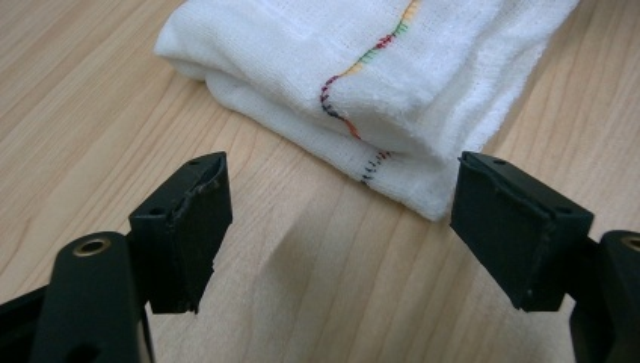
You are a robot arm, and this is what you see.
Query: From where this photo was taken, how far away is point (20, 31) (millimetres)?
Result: 207 mm
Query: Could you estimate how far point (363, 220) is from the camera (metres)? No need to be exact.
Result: 0.12 m
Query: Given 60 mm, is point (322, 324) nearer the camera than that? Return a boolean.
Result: false
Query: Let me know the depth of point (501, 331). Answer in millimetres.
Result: 96 mm
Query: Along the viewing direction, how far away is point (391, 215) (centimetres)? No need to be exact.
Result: 12 cm
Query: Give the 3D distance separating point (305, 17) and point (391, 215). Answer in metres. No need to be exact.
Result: 0.08 m
